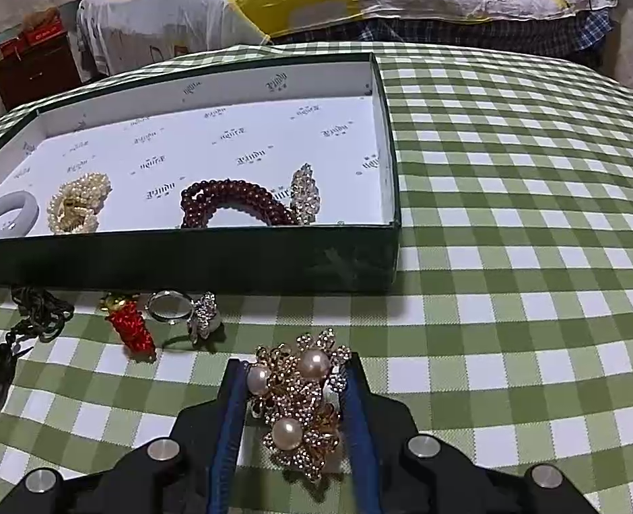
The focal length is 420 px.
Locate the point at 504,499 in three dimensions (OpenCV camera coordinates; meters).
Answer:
(0.037, 0.046, 0.064)

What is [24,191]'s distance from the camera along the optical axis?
9.63 inches

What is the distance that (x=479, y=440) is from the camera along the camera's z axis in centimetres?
11.7

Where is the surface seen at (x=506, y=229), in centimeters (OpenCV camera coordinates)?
(9.3, -1.4, 18.8)

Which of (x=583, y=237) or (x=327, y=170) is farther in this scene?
(x=327, y=170)

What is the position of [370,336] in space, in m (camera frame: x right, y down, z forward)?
(0.020, 0.029, 0.151)

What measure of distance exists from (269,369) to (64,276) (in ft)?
0.40

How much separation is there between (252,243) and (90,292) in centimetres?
9.4

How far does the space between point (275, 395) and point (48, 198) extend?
0.24 meters

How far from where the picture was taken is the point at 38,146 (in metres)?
0.33

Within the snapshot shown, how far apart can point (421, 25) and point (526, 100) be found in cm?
47.1

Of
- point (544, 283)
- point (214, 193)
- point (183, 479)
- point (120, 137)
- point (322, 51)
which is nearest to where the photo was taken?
point (183, 479)

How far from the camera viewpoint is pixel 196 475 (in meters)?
0.07

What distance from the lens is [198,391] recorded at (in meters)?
0.14

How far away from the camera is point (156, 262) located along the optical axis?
0.16 metres

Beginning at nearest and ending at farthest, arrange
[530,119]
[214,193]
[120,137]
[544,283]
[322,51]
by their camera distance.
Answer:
[544,283], [214,193], [530,119], [120,137], [322,51]

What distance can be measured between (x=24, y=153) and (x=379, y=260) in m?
0.36

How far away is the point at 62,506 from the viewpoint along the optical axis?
56mm

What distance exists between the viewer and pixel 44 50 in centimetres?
156.9

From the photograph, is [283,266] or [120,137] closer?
[283,266]

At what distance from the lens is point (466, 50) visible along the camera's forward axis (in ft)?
1.55

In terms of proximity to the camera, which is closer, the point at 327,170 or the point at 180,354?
the point at 180,354

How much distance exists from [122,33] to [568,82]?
1.21 m
